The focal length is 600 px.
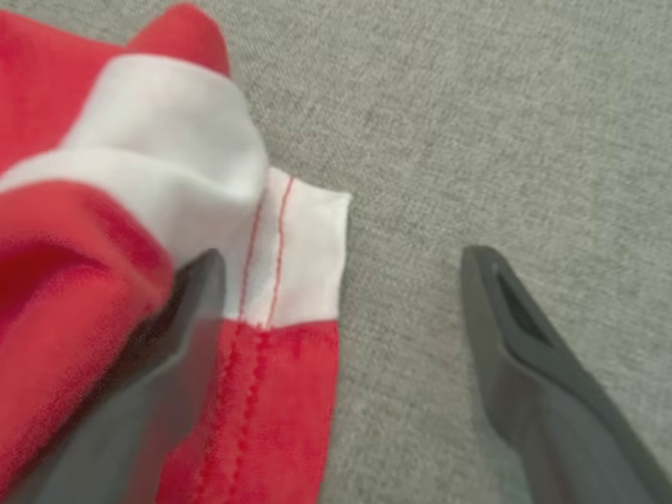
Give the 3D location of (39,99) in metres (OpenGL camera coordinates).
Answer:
(-0.060, 0.031, -0.117)

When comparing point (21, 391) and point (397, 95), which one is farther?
point (397, 95)

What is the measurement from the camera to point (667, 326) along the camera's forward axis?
100 millimetres

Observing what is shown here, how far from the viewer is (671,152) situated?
0.119m

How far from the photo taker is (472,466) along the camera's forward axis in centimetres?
8.9

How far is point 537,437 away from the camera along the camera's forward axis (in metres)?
0.073

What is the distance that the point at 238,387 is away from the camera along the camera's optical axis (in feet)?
0.303

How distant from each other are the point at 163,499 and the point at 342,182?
0.201 feet

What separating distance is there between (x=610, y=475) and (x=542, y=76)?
92 millimetres

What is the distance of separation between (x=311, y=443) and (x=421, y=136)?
63 mm

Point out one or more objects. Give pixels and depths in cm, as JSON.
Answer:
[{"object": "white hem", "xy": [296, 251], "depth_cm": 10.2}]

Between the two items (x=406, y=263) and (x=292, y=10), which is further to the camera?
(x=292, y=10)

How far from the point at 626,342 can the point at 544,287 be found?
0.59 inches

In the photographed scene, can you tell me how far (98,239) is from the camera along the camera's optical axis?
68 millimetres

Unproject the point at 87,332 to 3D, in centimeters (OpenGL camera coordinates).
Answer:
(-2.8, -0.9, -6.7)

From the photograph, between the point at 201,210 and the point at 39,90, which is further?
the point at 39,90

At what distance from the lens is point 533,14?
0.140 meters

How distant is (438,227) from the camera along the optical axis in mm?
109
